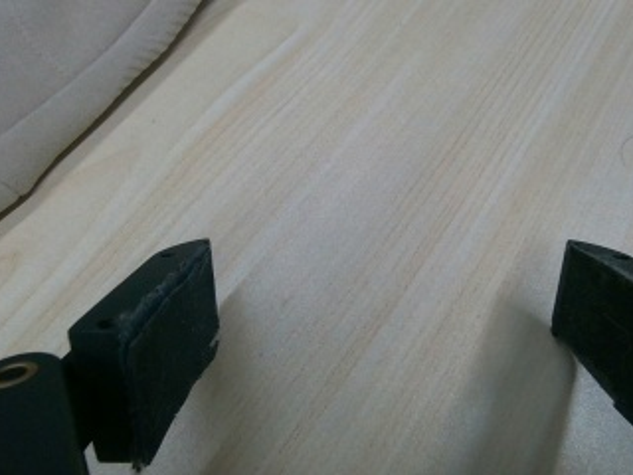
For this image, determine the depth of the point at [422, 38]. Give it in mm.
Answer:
151 millimetres.
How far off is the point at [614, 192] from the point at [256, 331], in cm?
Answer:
10.7 centimetres.
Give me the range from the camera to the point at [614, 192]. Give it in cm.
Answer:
11.7 centimetres.
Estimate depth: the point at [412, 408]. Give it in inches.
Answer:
3.8 inches.
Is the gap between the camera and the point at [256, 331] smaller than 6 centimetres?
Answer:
No.
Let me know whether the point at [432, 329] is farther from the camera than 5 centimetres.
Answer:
Yes.
